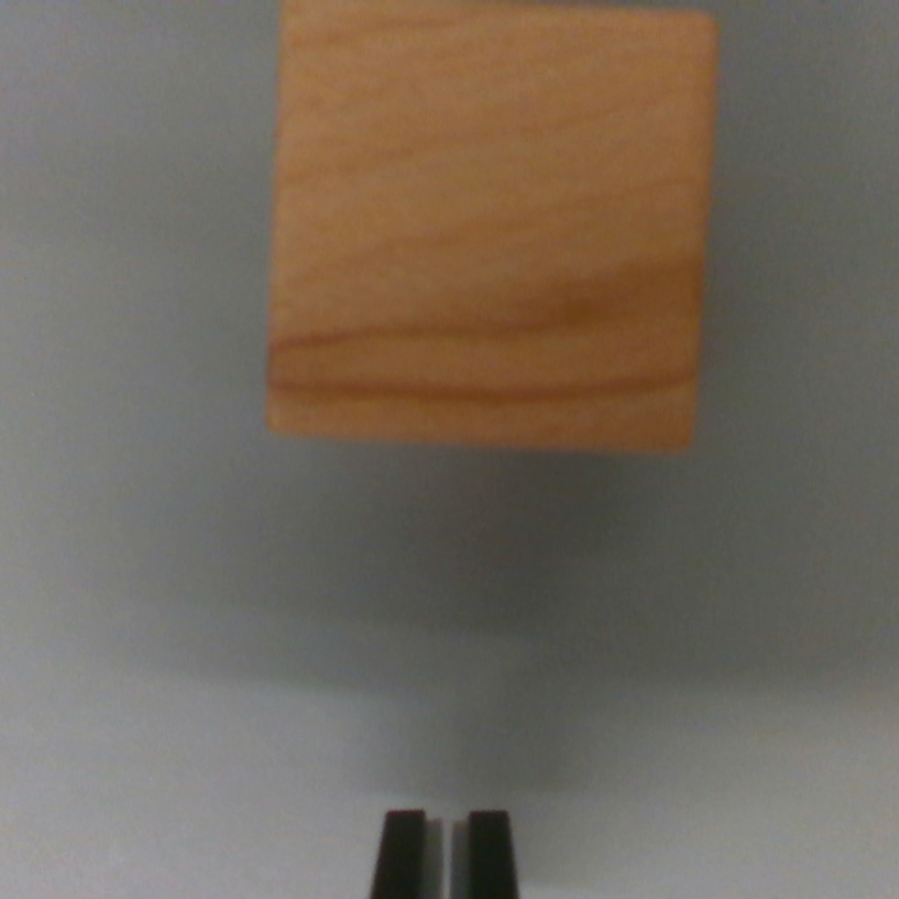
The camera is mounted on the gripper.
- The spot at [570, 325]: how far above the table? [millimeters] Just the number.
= 43
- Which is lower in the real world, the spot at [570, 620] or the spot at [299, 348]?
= spot at [570, 620]
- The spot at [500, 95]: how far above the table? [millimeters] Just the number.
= 44
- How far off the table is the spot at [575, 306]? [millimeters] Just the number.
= 43
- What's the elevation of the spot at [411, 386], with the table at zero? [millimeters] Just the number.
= 43
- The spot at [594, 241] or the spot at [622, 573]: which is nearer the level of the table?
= spot at [622, 573]
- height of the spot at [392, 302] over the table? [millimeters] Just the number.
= 43
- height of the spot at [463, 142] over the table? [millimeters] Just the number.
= 44
